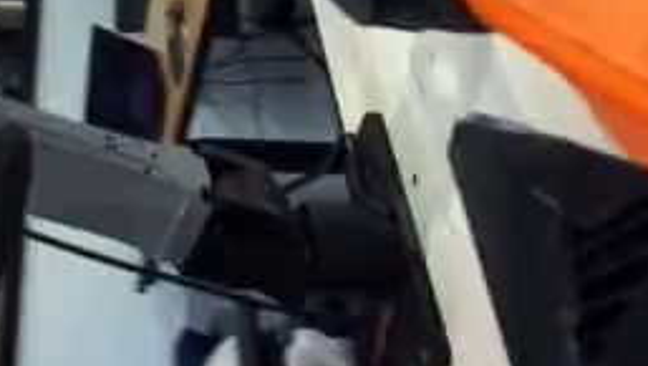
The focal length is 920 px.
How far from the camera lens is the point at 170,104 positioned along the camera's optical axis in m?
2.106

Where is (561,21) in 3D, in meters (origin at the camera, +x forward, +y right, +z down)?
(0.294, 0.074, -0.051)

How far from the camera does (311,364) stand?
5.862 ft

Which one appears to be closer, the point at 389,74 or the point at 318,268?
the point at 318,268

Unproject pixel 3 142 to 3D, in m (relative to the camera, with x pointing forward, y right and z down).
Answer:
(0.172, -0.061, -0.008)

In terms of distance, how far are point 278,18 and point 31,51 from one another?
898 mm

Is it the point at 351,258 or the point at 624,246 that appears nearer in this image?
the point at 624,246

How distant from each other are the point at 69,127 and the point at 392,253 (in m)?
0.228

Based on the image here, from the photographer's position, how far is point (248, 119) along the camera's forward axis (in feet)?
10.038

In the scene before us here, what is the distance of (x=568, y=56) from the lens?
0.924ft

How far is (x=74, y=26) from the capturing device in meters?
3.186

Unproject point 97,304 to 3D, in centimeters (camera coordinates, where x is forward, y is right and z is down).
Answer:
(266.1, -65.5, 34.6)

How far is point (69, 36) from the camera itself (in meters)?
3.169

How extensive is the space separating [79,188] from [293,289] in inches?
6.12

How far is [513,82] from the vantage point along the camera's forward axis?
505mm

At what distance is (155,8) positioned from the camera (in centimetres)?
239.5

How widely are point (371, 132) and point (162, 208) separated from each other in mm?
195

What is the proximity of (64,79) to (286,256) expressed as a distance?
2.662 m

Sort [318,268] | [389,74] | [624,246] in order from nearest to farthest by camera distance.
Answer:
1. [624,246]
2. [318,268]
3. [389,74]

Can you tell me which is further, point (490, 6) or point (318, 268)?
point (318, 268)

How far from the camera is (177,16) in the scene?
2024mm

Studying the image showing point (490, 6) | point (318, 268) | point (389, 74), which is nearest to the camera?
point (490, 6)

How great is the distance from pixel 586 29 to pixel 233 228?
333mm
